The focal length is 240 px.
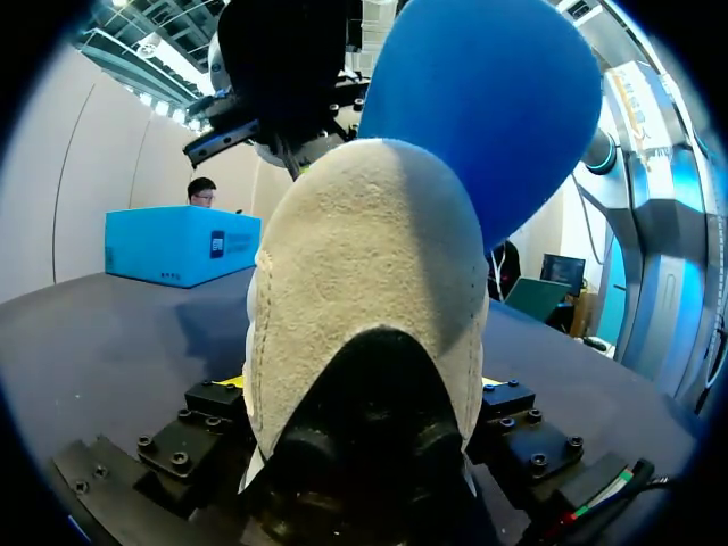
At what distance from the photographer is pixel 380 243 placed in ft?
0.211

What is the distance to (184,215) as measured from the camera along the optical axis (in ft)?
1.005

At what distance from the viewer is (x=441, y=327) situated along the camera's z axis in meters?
0.064

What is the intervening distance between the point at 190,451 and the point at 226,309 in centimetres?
26.7

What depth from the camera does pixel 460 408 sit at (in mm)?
62

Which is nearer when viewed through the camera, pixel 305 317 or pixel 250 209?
pixel 305 317

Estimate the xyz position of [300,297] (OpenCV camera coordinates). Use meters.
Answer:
(-0.017, 0.005, 0.063)

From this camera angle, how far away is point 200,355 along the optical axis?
6.36 inches

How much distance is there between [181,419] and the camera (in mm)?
57

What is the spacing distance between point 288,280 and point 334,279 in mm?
13

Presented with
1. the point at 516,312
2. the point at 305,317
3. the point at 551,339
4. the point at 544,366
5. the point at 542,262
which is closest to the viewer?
the point at 305,317

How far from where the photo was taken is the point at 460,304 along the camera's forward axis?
67 mm

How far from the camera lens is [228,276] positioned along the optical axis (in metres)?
0.467

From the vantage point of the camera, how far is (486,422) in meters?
0.067

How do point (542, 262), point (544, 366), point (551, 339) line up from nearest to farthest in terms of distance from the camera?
1. point (544, 366)
2. point (551, 339)
3. point (542, 262)

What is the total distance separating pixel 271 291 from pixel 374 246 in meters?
0.032

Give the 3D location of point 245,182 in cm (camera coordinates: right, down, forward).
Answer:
(-129.2, -105.7, 228.6)

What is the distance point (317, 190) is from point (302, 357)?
0.155 ft

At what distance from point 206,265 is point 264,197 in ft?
7.626

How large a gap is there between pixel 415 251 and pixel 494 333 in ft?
0.979

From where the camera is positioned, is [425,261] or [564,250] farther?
[564,250]

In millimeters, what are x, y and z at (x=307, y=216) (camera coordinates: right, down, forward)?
(-16, -18, 67)

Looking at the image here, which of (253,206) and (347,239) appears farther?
(253,206)
